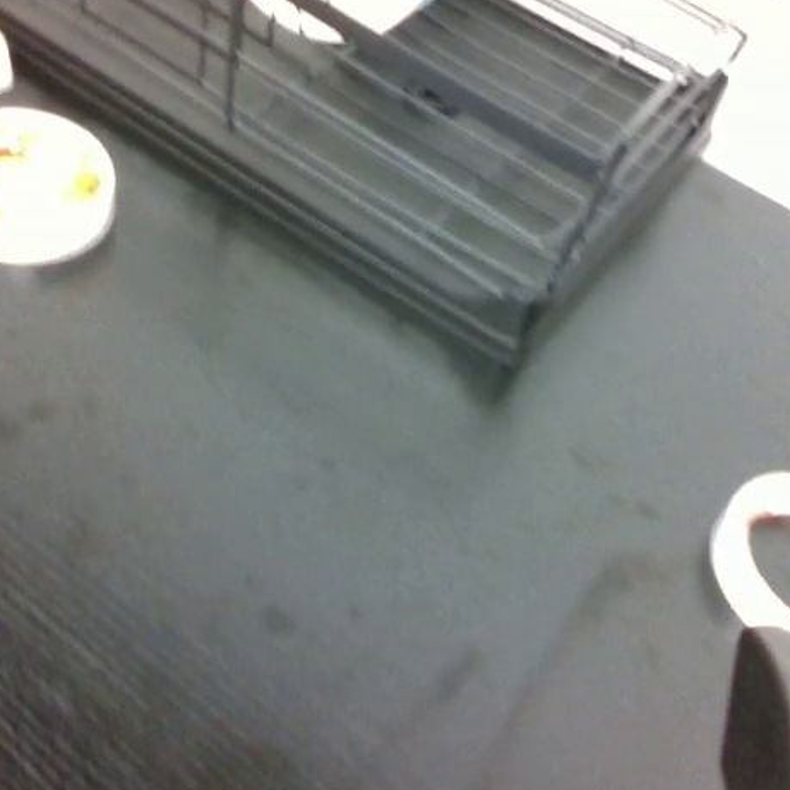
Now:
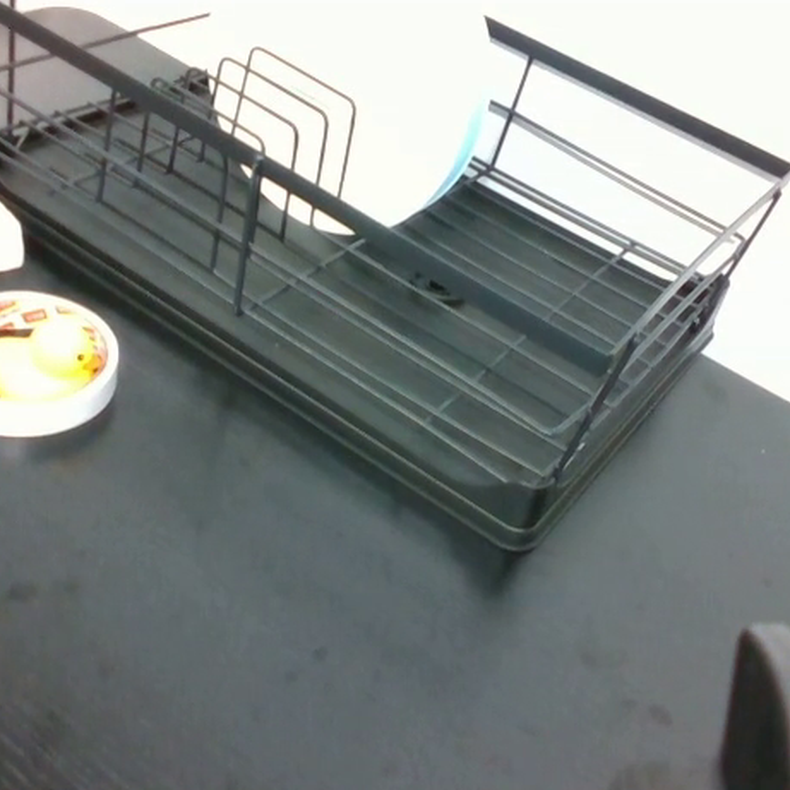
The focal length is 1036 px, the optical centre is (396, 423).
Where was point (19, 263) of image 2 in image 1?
[8, 82]
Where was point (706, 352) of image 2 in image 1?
[705, 156]
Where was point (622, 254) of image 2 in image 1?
[620, 53]
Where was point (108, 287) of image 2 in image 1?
[97, 103]
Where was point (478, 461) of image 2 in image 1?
[475, 275]
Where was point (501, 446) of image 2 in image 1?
[497, 259]
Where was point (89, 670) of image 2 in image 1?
[112, 482]
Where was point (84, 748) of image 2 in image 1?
[114, 550]
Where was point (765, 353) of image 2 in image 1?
[763, 155]
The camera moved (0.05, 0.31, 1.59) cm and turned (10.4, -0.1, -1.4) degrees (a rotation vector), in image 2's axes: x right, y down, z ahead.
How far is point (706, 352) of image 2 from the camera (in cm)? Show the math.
Same point in image 1: (705, 156)
Lens distortion: small
With the camera's turn undone = (705, 156) rotated by (-10.4, 0.1, 1.4) degrees = (702, 357)
Parallax in y = 357 - 352 = 5 px, too small to triangulate
Estimated depth: about 75.9 cm
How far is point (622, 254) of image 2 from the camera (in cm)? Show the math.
Same point in image 1: (620, 53)
Lens distortion: small
With the camera's turn undone = (620, 53) rotated by (-10.4, 0.1, 1.4) degrees = (618, 259)
Parallax in y = 259 - 254 = 5 px, too small to triangulate
Estimated depth: about 77.6 cm
